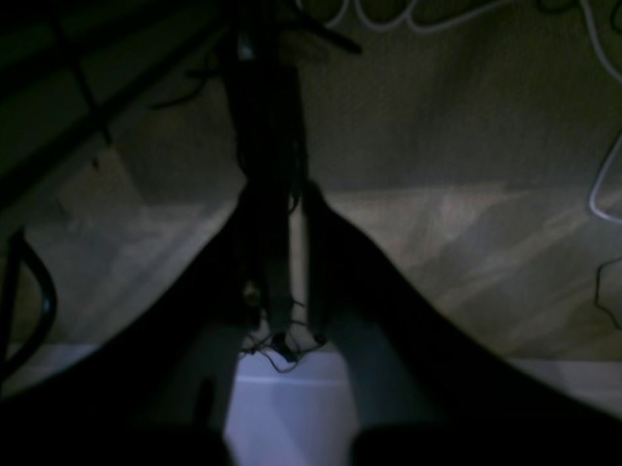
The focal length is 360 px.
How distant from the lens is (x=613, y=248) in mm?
798

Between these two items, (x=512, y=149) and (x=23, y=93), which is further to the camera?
(x=512, y=149)

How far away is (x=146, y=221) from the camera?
811 mm

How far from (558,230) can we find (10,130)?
90.4 centimetres

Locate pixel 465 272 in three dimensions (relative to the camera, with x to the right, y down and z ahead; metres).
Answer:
(0.368, 0.094, 0.868)

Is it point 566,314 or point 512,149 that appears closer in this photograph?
point 512,149

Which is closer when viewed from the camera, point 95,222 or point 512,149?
point 512,149

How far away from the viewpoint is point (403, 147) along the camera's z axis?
658 mm

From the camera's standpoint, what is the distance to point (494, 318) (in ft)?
3.219

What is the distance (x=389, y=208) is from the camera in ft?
2.472

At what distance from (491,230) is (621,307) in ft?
1.526

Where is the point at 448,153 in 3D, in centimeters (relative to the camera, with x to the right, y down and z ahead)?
(25.0, -14.6, 66.4)

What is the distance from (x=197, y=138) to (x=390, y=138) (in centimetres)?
35.6

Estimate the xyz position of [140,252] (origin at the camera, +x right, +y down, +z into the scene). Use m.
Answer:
(-0.438, 0.051, 0.888)

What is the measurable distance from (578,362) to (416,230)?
77.6 centimetres

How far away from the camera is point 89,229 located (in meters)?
0.843

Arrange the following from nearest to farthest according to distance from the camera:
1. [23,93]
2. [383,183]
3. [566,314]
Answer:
[23,93] < [383,183] < [566,314]

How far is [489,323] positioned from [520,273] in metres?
0.208

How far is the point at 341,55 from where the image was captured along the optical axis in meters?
0.553

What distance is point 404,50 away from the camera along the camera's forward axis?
0.552 m

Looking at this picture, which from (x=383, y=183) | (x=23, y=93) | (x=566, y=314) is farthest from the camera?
(x=566, y=314)

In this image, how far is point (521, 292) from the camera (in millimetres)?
907

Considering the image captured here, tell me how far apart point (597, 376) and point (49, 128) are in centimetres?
145.5
